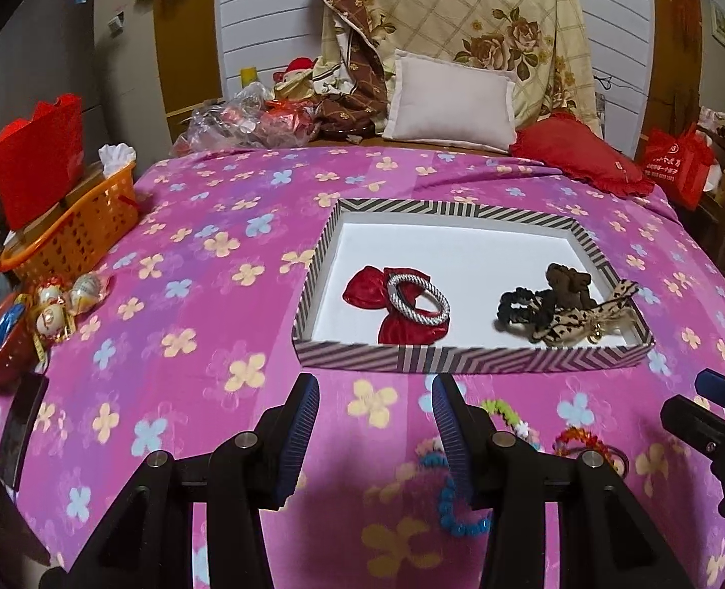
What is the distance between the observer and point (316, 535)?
0.144m

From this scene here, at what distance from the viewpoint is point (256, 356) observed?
0.247m

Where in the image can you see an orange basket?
(74, 225)

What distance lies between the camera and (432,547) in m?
0.134

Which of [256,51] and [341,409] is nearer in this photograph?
[341,409]

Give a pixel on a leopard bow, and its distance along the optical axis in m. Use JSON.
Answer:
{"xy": [588, 315], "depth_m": 0.232}

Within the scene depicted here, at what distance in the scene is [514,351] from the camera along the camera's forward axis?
0.644 ft

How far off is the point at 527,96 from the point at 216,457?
1147 mm

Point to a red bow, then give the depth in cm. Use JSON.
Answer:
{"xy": [366, 290], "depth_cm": 28.1}

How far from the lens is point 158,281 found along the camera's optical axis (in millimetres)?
328

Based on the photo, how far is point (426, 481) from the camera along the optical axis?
168 millimetres

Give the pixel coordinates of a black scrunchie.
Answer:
(520, 308)

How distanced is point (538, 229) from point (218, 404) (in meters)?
0.413

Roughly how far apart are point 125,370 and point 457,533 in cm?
31.3

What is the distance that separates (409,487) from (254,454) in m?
0.136

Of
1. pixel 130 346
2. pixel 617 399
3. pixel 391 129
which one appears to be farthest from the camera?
pixel 391 129

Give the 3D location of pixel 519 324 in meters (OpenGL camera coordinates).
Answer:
(0.143, -0.027, -0.257)

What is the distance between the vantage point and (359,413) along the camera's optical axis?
207 millimetres

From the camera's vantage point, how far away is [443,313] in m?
0.248

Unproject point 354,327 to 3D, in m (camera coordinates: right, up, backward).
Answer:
(-0.007, -0.029, -0.264)

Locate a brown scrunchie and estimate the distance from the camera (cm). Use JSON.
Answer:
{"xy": [568, 278], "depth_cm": 27.3}

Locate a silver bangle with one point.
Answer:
(419,300)
